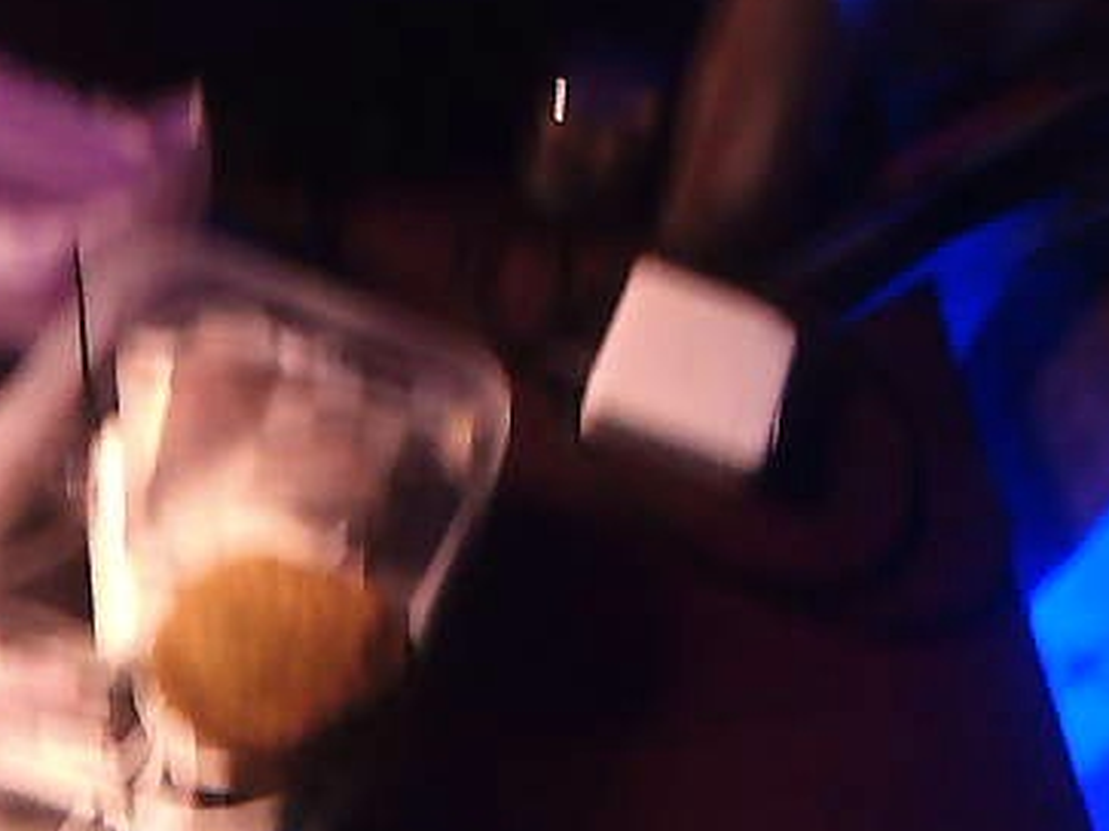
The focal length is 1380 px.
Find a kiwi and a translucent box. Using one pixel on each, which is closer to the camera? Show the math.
Kiwi: pixel (267, 646), depth ~ 36.6 cm
Translucent box: pixel (420, 389), depth ~ 45.3 cm
Depths: 36.6 < 45.3
Closer to the camera: kiwi
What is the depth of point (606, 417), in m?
0.567
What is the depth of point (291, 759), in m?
0.371
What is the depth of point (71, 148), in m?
0.499
